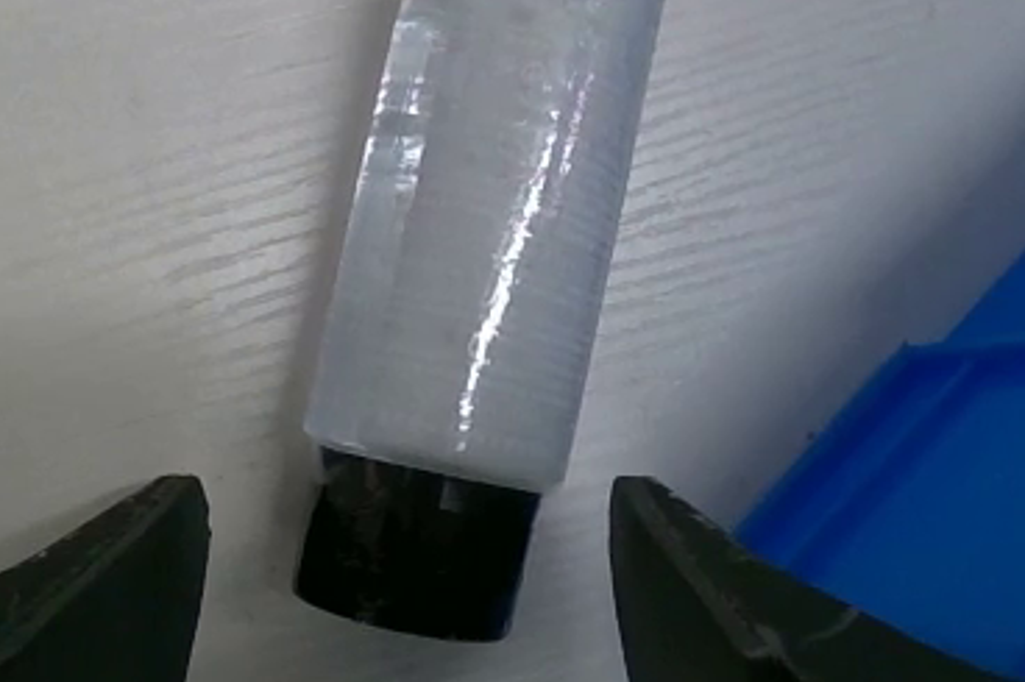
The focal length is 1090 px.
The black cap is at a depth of 0.131 meters.
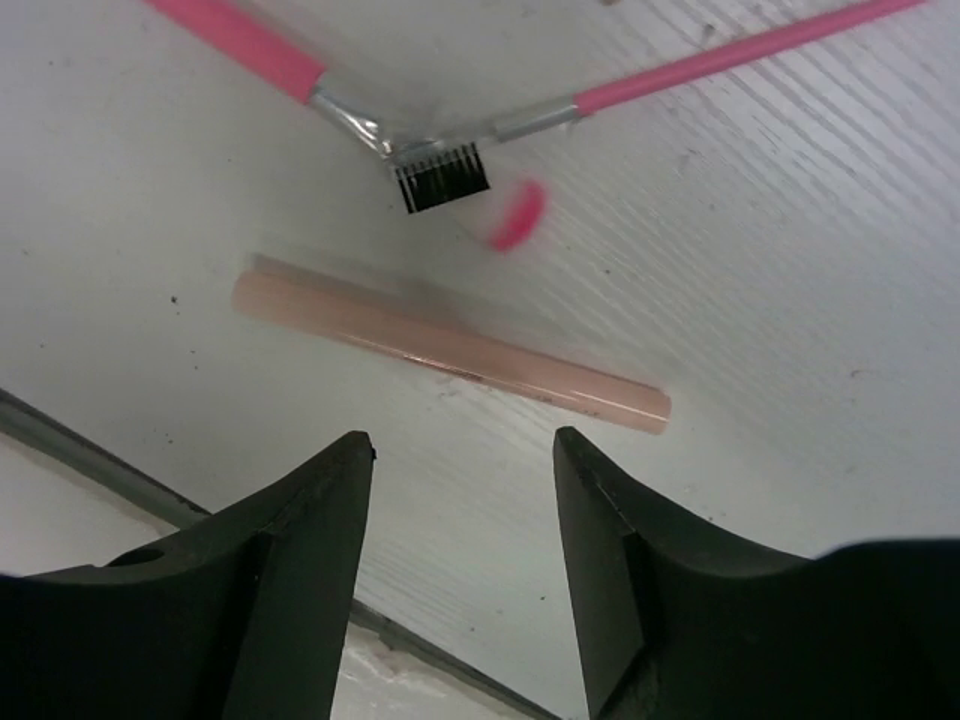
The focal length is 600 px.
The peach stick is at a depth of 0.173 meters.
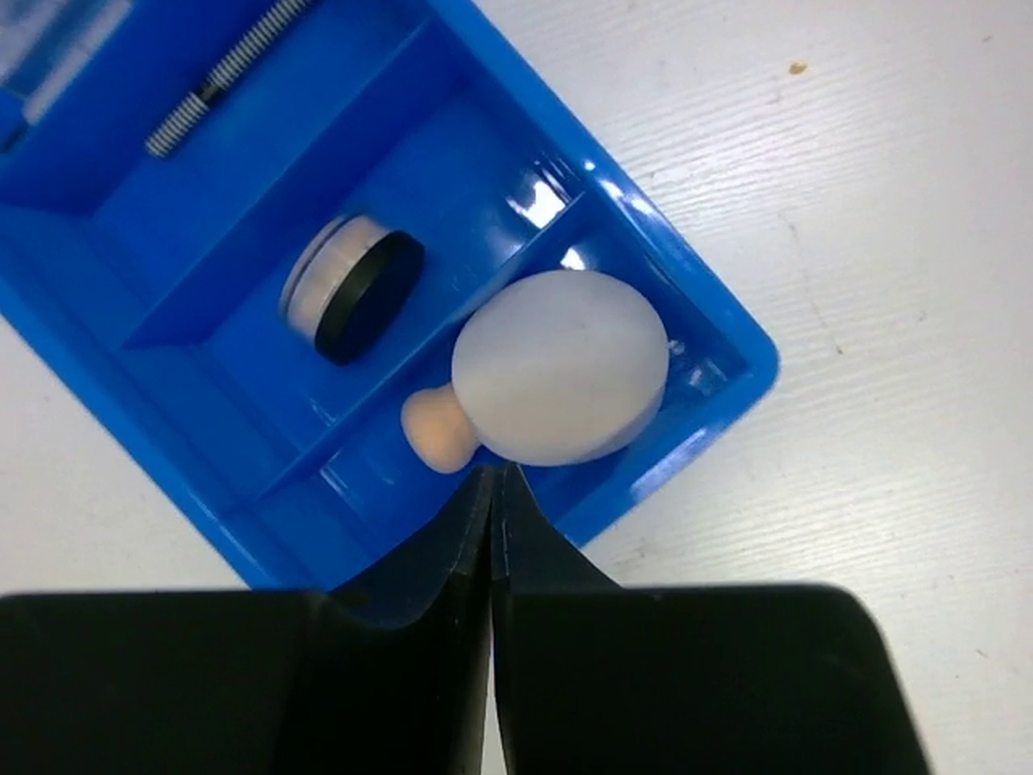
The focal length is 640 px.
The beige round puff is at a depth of 0.233 meters.
